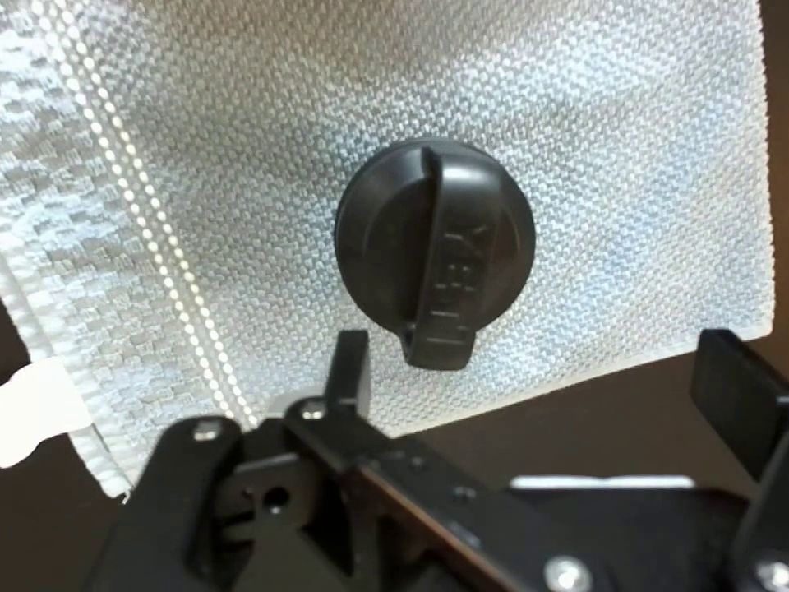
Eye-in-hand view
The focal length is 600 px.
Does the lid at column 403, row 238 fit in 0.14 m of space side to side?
yes
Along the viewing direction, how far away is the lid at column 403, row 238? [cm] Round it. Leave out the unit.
20
